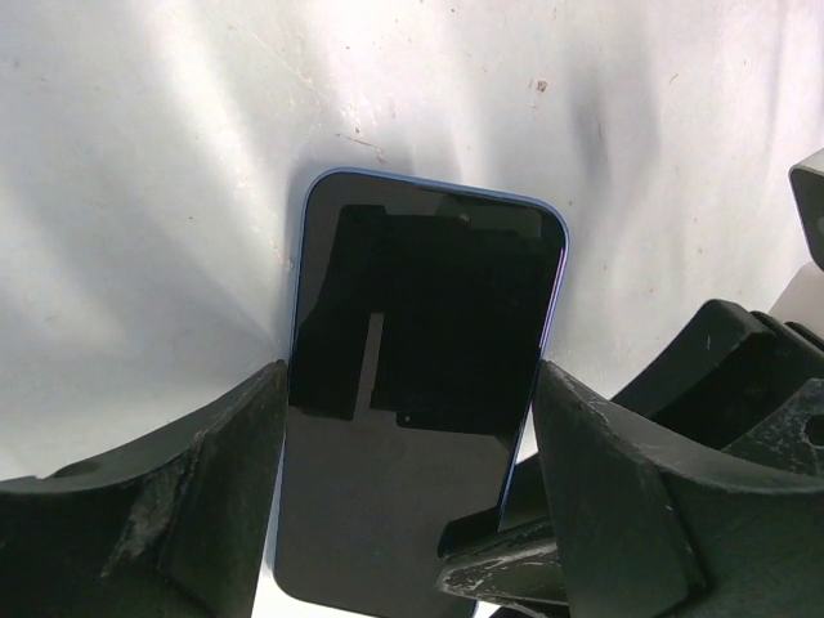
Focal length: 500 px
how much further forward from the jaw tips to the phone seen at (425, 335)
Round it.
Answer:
Around 0.01 meters.
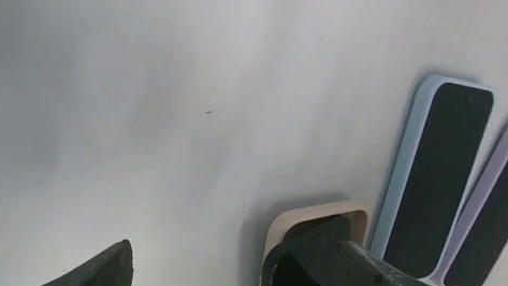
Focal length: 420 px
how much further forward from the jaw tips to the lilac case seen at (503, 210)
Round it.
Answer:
Around 0.14 meters.
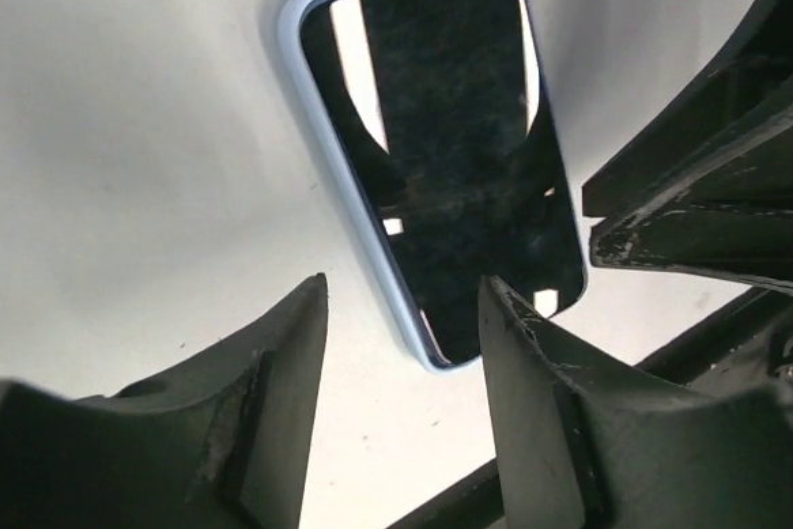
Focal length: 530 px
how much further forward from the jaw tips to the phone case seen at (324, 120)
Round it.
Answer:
Around 0.04 meters.
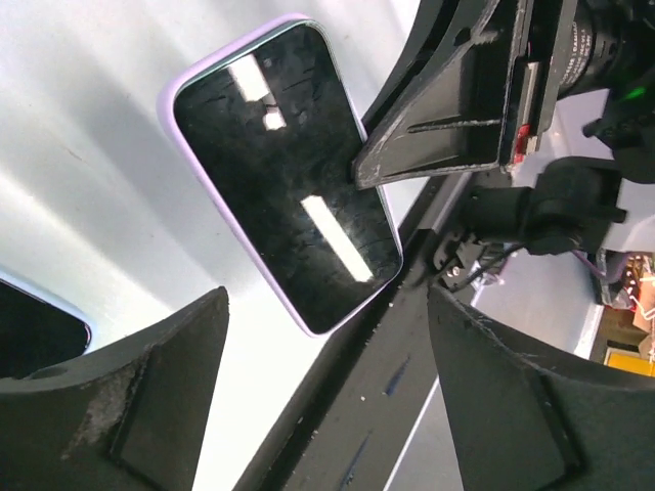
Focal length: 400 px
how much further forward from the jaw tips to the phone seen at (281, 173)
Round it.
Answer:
Around 0.06 meters.
